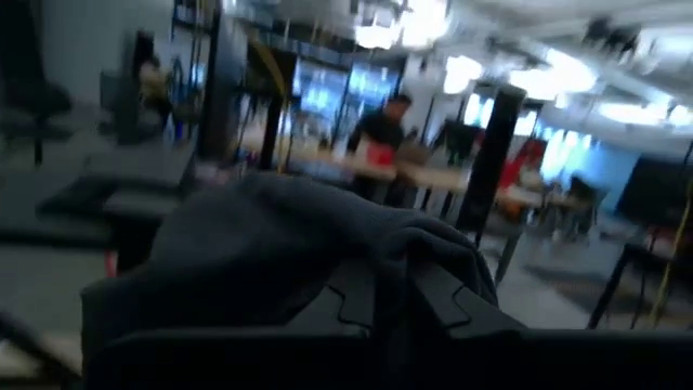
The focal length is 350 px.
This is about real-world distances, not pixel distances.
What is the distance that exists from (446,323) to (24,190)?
1.389 meters

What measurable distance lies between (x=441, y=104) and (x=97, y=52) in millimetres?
4149

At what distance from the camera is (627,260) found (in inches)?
93.78

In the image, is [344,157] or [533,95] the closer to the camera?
[344,157]

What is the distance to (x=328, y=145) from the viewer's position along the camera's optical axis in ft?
9.434

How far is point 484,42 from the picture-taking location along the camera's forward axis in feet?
15.149

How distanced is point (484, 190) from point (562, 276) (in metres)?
2.613

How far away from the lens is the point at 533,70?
4.612 meters

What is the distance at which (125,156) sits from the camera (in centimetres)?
124.3

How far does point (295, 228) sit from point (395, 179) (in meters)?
2.632

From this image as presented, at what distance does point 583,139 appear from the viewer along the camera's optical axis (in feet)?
14.185

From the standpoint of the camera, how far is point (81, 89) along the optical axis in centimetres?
383.4

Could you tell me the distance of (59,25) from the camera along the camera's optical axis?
144.76 inches

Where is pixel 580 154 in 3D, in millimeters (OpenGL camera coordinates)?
(2879, 532, -4332)

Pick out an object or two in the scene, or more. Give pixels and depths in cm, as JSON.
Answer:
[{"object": "dark grey garment", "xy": [325, 244], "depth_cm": 10.4}]

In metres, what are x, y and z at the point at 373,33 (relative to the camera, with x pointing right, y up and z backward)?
(0.294, 2.073, -4.418)

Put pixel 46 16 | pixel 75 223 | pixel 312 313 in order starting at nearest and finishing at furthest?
pixel 312 313 → pixel 75 223 → pixel 46 16

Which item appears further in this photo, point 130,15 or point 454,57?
point 454,57
